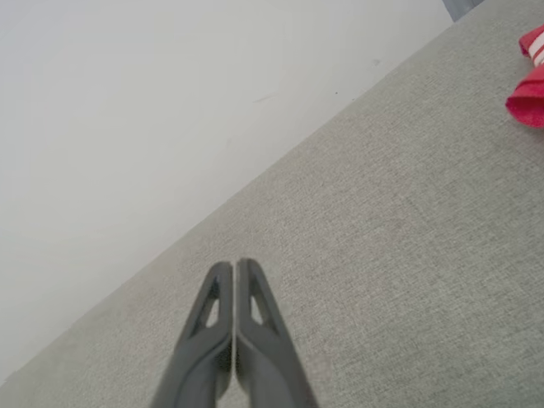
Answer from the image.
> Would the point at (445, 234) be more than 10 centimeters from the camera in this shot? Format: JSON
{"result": true}
